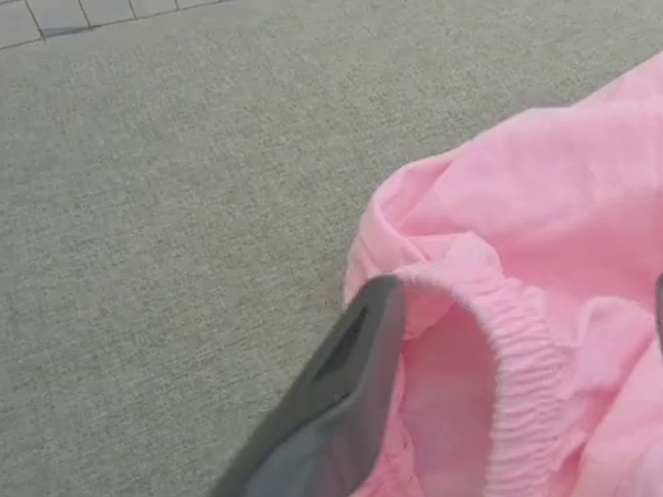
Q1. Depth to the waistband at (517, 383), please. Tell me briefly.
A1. Around 0.130 m.

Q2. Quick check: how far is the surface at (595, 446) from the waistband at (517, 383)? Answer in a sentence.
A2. My estimate is 0.025 m.

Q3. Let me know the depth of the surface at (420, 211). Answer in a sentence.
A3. Its depth is about 0.196 m.

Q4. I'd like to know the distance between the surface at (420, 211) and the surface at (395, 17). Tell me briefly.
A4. About 0.159 m.

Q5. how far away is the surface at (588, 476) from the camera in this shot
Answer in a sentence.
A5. I'd say 0.130 m.

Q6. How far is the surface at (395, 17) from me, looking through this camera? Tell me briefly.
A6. Around 0.317 m.

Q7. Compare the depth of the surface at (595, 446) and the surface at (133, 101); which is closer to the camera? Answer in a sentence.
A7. I'd say the surface at (595, 446).

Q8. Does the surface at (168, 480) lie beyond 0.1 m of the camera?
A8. Yep.

